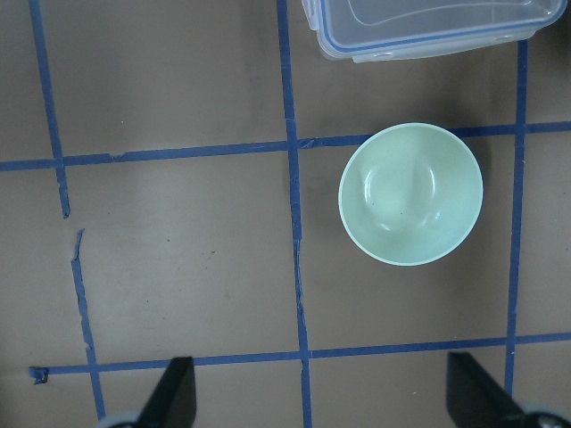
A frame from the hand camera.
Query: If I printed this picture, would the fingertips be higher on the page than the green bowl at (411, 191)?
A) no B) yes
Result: A
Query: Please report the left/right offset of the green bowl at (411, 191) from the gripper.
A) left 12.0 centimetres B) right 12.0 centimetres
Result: B
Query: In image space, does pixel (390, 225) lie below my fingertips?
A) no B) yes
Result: A
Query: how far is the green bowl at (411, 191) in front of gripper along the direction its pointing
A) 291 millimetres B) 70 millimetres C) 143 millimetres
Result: A
